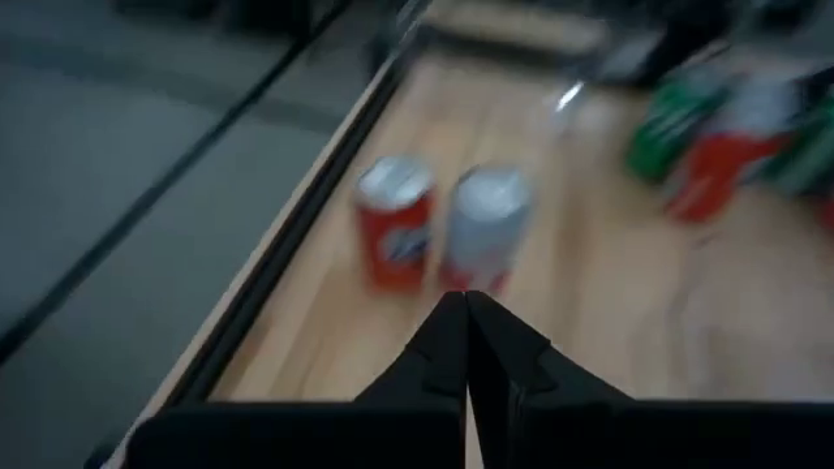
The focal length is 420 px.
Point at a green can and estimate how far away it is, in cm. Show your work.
Location: (691, 97)
Edge pixels: (652, 103), (694, 135)
Span in the image = sqrt((694 - 652)^2 + (135 - 103)^2) = 53 px
Real span: about 5.3 cm
Distance from the camera = focal length * real span / span in the image = 420 * 5.3 / 53 = 42.0 cm
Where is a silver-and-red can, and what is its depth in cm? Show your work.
Location: (490, 209)
Edge pixels: (449, 223), (523, 235)
Span in the image = sqrt((523 - 449)^2 + (235 - 223)^2) = 75 px
Real span: about 5.6 cm
Distance from the camera = focal length * real span / span in the image = 420 * 5.6 / 75 = 31.4 cm
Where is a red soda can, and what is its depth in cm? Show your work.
Location: (395, 186)
Edge pixels: (359, 223), (429, 223)
Span in the image = 429 - 359 = 70 px
Real span: about 5.3 cm
Distance from the camera = focal length * real span / span in the image = 420 * 5.3 / 70 = 31.8 cm
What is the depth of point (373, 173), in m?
0.312
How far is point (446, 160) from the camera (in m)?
0.508
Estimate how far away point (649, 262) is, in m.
0.426
